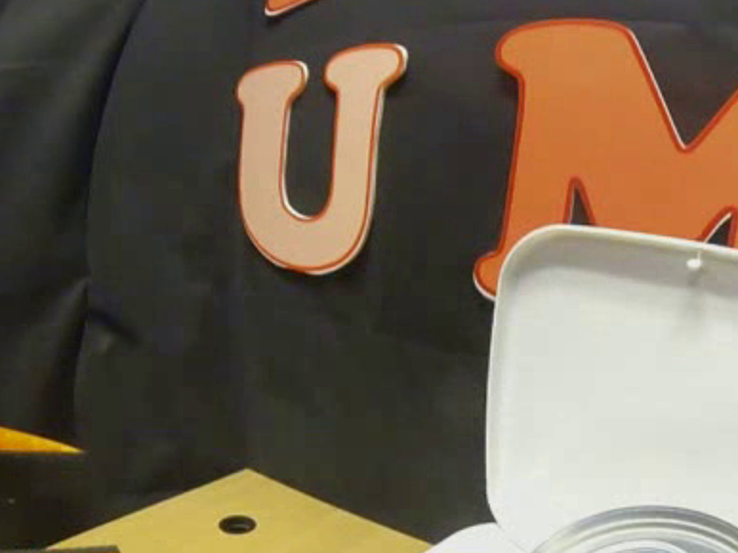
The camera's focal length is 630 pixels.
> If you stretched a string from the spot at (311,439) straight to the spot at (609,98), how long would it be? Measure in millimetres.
~633 millimetres
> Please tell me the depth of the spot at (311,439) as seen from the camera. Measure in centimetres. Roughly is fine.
I'd say 85 centimetres.
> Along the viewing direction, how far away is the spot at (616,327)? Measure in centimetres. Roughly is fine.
The depth is 25 centimetres.
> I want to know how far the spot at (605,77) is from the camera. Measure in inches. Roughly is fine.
Looks like 18 inches.
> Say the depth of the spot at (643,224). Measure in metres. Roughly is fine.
Roughly 0.45 metres from the viewpoint.
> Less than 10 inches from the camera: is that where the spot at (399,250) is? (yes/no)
No
